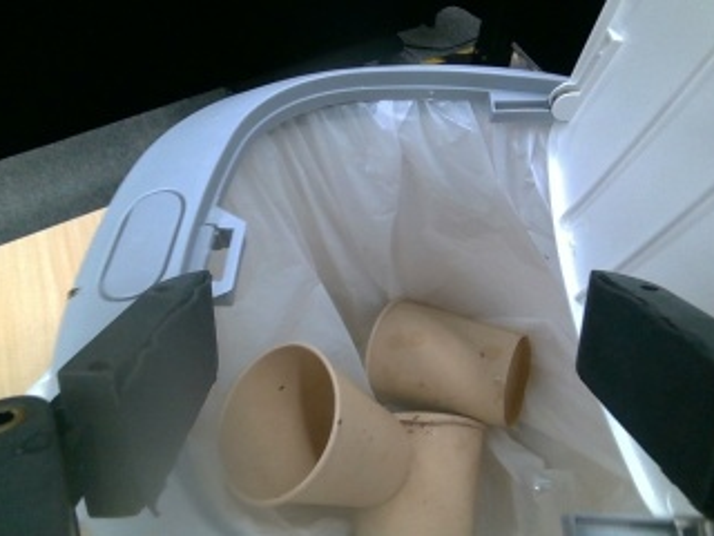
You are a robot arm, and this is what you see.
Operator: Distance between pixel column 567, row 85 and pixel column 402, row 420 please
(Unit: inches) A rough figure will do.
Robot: 8
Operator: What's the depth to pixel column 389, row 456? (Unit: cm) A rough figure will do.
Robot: 24
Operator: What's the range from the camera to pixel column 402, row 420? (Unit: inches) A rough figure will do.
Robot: 11
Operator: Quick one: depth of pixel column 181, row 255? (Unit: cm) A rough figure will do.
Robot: 14
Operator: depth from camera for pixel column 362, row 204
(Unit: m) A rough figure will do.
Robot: 0.24
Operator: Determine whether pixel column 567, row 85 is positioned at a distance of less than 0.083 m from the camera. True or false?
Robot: False.
